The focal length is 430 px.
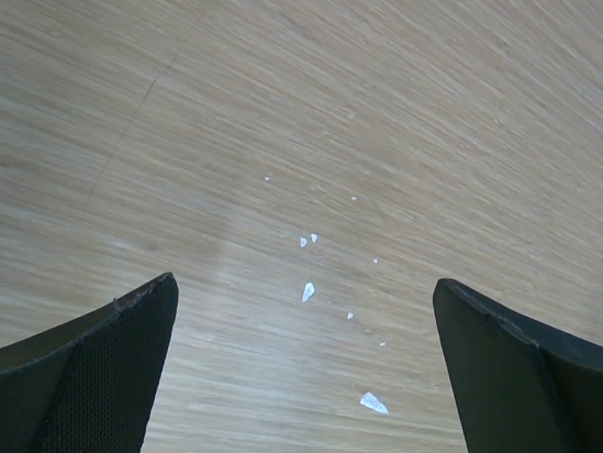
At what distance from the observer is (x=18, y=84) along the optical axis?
10.68 inches

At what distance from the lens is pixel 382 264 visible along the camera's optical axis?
38.9 centimetres

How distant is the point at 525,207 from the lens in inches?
18.62

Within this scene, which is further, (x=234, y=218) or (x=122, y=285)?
(x=234, y=218)

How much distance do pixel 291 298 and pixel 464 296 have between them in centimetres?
24.0

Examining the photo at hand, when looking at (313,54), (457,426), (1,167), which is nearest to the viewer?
(1,167)

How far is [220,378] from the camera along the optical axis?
32.6 centimetres

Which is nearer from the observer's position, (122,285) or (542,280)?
(122,285)

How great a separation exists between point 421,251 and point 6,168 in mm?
332

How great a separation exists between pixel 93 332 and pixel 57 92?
243mm

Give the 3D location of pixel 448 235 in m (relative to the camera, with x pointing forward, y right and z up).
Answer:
(0.424, 0.147, -0.009)

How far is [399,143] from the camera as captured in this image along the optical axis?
15.62 inches

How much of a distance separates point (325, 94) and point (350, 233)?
0.120 meters

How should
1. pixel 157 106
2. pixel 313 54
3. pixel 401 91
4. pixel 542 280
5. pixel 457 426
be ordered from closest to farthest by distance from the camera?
pixel 157 106
pixel 313 54
pixel 401 91
pixel 457 426
pixel 542 280

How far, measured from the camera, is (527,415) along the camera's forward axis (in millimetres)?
83

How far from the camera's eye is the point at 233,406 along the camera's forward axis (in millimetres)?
330

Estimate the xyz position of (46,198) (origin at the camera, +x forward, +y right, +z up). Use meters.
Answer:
(0.278, -0.161, 0.018)

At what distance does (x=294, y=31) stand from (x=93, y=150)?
0.595ft

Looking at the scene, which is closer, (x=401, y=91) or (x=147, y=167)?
(x=147, y=167)

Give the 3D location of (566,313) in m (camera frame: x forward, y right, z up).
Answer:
(0.506, 0.321, -0.106)

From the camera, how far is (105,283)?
292 millimetres

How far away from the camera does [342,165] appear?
0.371 meters

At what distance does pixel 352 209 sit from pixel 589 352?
0.300 metres
